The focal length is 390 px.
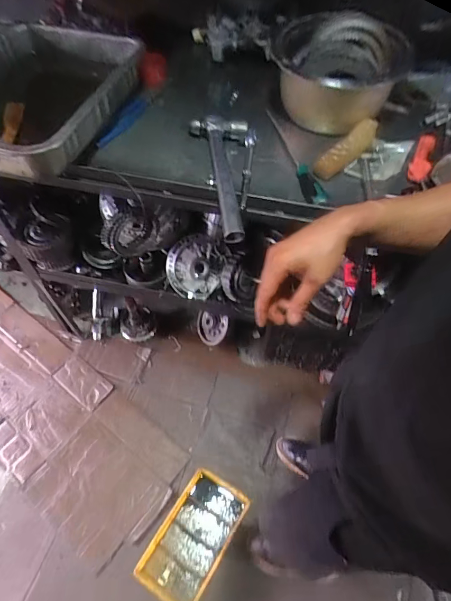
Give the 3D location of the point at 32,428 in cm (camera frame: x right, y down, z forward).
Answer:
(-67.8, 45.0, 137.3)

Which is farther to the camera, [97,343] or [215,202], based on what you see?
[97,343]

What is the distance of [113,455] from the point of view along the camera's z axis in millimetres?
1338

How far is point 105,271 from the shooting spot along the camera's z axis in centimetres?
114.8

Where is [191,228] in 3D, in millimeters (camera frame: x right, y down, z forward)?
(-97, -207, 1125)

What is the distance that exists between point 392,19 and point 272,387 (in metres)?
1.169

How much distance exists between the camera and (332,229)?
47.7cm

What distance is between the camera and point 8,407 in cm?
141.6

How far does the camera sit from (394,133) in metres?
1.023

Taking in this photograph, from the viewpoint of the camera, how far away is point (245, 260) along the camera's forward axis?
109.9cm

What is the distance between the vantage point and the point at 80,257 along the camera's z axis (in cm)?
113.9

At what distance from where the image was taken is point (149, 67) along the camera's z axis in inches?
42.16

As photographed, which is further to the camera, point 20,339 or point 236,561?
point 20,339

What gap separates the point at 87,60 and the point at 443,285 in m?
1.090

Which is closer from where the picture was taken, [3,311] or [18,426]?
[18,426]

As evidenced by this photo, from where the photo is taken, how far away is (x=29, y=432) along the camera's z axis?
1.367 meters

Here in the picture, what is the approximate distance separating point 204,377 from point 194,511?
0.453 meters

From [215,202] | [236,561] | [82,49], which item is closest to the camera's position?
[215,202]

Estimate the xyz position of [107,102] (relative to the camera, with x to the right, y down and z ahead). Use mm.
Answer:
(-259, -434, 864)

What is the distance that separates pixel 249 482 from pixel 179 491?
0.239m

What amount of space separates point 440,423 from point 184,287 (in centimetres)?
88.3

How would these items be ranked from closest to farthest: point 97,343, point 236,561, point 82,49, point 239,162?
point 239,162, point 82,49, point 236,561, point 97,343

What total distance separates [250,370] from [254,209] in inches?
34.28
